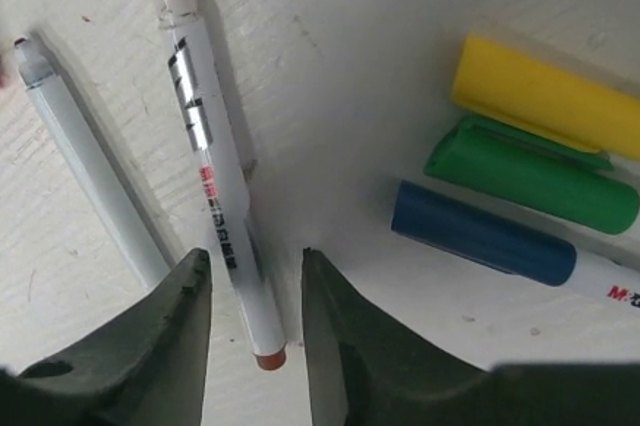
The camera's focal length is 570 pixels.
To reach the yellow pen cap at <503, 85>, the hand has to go right.
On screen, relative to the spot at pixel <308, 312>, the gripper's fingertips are higher.
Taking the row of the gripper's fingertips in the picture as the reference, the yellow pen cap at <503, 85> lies above it.
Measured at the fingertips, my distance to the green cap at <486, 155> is 6.3 cm.
